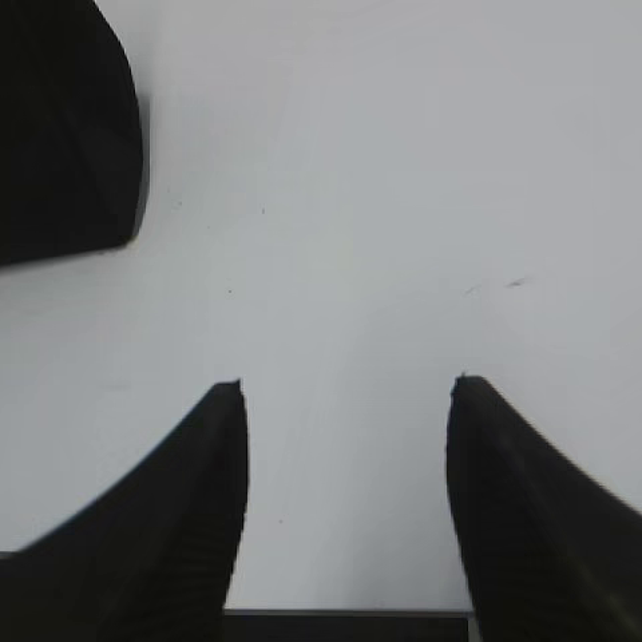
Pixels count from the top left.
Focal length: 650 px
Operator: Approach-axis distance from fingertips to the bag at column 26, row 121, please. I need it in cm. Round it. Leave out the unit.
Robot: 27
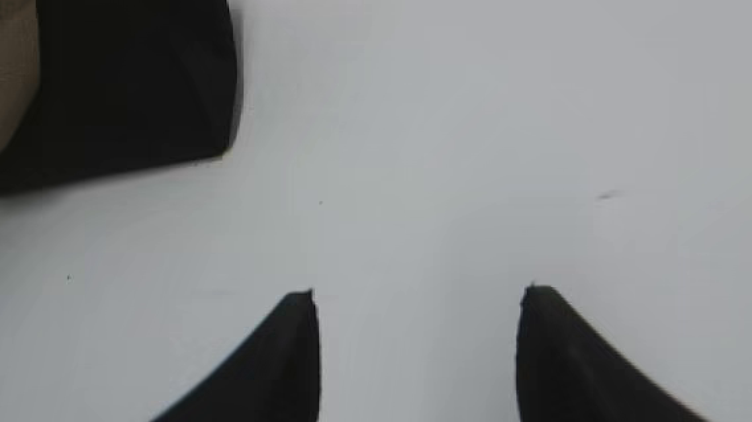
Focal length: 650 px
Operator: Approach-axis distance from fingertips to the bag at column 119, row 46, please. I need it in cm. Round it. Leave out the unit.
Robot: 28
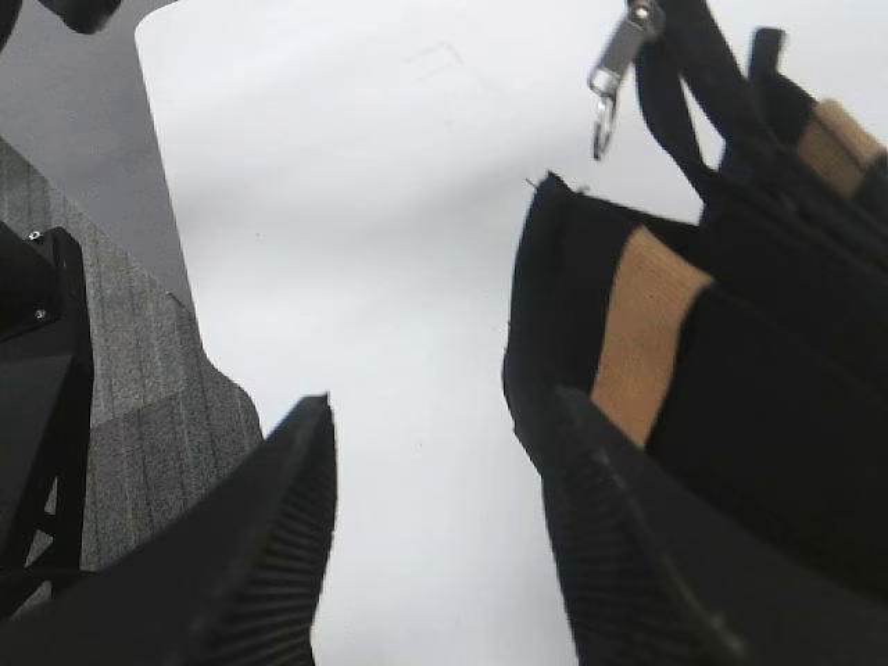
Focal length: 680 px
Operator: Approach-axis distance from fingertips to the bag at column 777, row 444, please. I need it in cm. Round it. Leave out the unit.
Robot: 7
